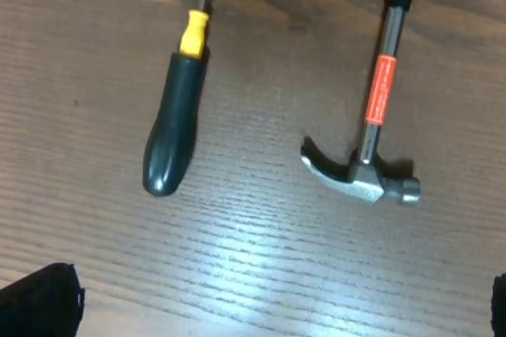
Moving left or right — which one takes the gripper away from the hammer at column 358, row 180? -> left
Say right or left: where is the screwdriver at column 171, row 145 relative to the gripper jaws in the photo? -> left
